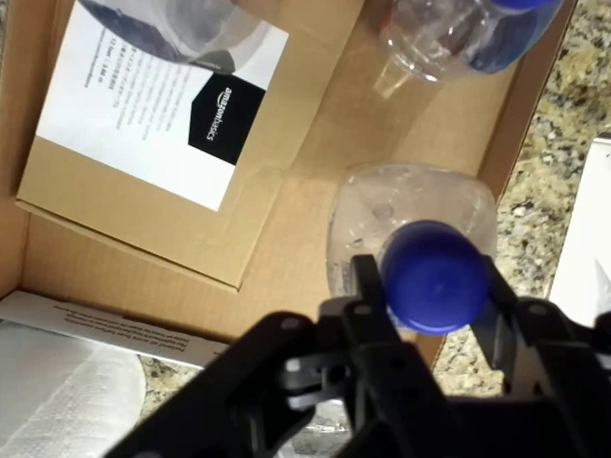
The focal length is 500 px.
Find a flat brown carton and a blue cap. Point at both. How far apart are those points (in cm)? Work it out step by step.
Flat brown carton: pixel (124, 223), depth ~ 35.8 cm
Blue cap: pixel (441, 291), depth ~ 14.8 cm
Difference in the image plane ~ 18.7 cm
Depth difference = 35.8 - 14.8 = 21.0 cm
Straight-line distance = sqrt(difference in the image plane**2 + depth difference**2) = sqrt(18.7**2 + 21.0**2) = 28.1 cm
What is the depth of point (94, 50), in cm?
32.2
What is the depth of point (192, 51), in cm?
20.7
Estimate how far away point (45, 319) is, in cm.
36.8
